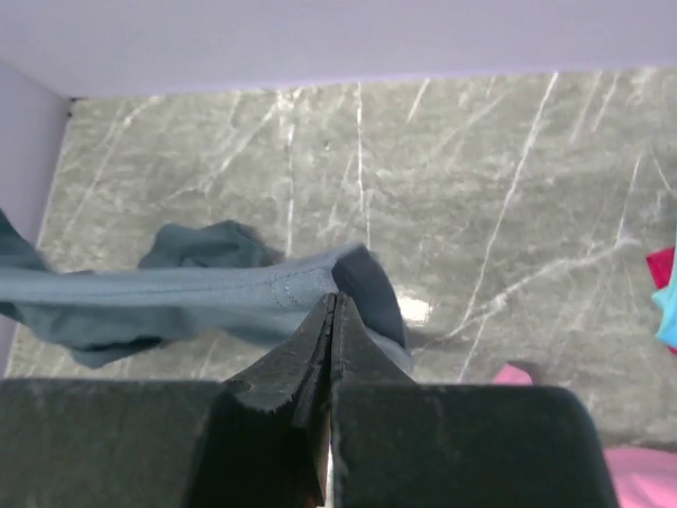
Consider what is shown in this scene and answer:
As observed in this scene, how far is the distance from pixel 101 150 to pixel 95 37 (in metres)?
0.194

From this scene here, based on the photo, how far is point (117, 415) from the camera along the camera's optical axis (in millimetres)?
33

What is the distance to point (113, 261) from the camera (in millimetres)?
683

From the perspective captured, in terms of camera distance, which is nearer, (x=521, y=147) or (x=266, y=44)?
(x=521, y=147)

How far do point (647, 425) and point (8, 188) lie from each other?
3.116 ft

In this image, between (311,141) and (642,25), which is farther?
(311,141)

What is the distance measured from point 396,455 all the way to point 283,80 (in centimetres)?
65.4

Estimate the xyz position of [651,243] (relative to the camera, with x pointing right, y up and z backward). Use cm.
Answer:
(31.6, 1.1, -43.2)

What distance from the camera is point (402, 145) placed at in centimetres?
54.9

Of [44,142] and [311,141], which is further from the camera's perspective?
[44,142]

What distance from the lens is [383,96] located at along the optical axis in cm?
57.1

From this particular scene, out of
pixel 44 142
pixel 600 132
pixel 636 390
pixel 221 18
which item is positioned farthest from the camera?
pixel 44 142

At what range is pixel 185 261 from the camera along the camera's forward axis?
0.591 metres

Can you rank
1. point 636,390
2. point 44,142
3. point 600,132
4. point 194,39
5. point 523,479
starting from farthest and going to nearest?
1. point 44,142
2. point 194,39
3. point 600,132
4. point 636,390
5. point 523,479

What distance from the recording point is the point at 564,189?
0.472 m

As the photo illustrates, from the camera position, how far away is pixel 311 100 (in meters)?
0.609

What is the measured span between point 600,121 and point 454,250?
211 mm

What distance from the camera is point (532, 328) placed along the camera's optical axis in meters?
0.457

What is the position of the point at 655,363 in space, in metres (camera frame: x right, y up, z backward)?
(0.305, -0.105, -0.413)

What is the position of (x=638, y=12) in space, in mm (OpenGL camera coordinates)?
(283, 228, -403)

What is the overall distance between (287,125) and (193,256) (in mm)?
221

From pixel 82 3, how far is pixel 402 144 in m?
0.421

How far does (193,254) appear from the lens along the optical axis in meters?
0.592
